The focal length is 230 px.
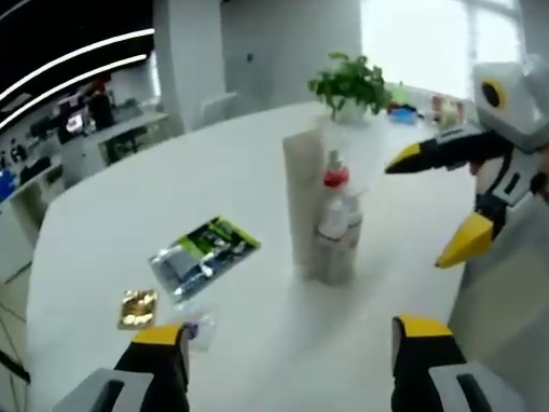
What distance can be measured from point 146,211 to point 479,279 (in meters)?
0.663

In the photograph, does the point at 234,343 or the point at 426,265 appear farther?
the point at 426,265

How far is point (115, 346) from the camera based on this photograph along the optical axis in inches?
8.11

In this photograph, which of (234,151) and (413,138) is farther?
(413,138)

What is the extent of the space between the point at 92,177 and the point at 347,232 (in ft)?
3.452

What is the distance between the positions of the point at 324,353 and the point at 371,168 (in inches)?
19.16

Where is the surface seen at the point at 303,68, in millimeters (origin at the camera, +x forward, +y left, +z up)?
(2522, -343, 1749)

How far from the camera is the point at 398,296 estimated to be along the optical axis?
0.249 metres

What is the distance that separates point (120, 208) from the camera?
0.503m

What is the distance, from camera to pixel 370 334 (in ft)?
0.700

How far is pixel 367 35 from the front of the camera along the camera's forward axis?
178.9cm

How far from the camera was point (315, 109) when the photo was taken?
1329 mm

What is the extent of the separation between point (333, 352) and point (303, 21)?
3133 mm

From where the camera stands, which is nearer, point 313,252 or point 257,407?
point 257,407

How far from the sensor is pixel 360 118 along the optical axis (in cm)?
97.8

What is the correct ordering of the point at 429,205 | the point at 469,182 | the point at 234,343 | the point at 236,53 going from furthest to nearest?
the point at 236,53
the point at 469,182
the point at 429,205
the point at 234,343

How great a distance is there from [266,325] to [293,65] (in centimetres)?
305.9

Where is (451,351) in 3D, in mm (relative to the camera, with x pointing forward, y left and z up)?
(57, -71, -58)

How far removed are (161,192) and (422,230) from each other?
599mm

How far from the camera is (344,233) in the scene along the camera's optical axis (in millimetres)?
241

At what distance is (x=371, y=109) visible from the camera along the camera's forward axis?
3.198ft

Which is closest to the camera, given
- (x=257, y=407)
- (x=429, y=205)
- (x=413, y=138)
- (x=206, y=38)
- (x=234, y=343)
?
(x=257, y=407)

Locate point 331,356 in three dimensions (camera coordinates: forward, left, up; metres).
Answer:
(0.200, -0.059, -0.159)
